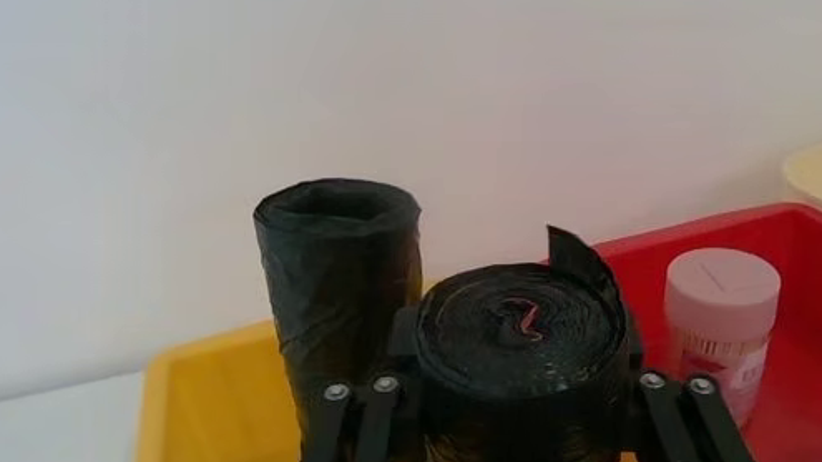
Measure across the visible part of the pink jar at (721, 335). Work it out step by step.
Real size: about 4.8 cm
Endpoints: (669, 328), (768, 342)
Apparent size = sqrt((768 - 669)^2 + (342 - 328)^2) = 100 px
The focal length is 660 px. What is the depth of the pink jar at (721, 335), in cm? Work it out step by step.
Depth = focal length * real size / apparent size = 660 * 4.8 / 100 = 31.7 cm
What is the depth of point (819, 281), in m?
0.410
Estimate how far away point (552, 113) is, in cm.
40.4
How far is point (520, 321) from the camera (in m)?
0.154
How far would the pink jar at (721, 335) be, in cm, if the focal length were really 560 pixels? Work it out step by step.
Depth = focal length * real size / apparent size = 560 * 4.8 / 100 = 26.9 cm
